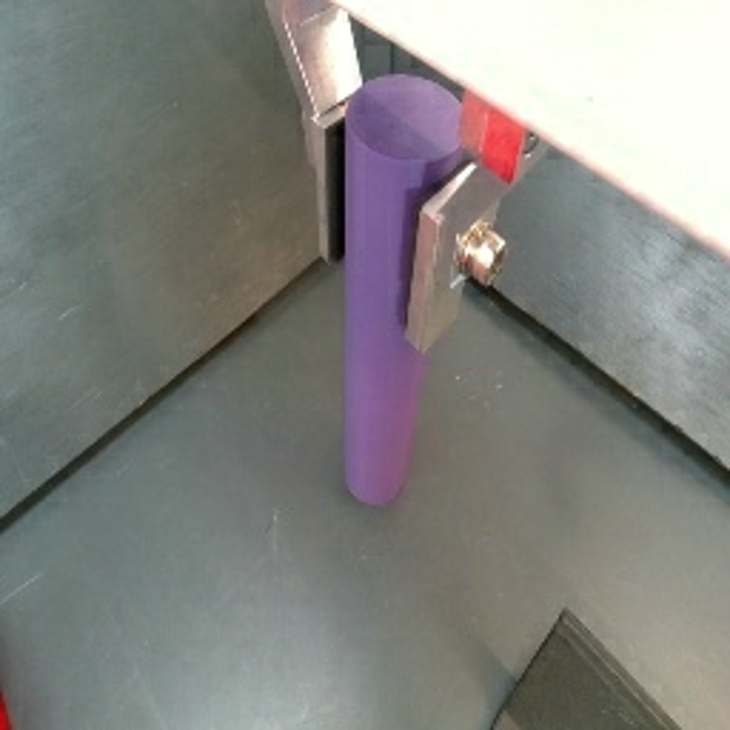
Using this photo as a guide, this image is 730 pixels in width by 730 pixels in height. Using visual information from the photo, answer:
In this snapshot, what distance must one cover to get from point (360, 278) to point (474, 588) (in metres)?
0.126

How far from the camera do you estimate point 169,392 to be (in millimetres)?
261

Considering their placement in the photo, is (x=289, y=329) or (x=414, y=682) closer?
(x=414, y=682)

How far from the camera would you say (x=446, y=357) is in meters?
0.273

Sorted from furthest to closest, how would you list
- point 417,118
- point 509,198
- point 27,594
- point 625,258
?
point 509,198, point 625,258, point 27,594, point 417,118

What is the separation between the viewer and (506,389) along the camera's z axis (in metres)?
0.262

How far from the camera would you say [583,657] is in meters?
0.163

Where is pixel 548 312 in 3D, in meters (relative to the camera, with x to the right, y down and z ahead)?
(0.116, -0.025, 0.269)

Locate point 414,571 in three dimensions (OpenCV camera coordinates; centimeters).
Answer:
(2.8, 7.3, 21.2)

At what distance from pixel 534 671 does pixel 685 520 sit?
115 millimetres

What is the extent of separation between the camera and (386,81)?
141 millimetres

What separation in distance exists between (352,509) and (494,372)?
4.25 inches

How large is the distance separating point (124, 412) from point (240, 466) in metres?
0.068

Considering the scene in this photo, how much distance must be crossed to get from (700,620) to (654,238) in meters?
0.147

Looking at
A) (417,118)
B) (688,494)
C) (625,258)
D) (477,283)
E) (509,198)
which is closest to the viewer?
(417,118)

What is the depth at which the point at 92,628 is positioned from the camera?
7.83 inches

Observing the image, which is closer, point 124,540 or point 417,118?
point 417,118

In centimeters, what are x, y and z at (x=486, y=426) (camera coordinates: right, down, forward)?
(7.3, 2.4, 25.0)

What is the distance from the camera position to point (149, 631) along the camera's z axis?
19.9 cm

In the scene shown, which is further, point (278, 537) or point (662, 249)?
point (662, 249)

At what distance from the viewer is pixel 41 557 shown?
214mm

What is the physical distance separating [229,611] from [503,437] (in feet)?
0.511

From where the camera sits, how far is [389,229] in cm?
13.7
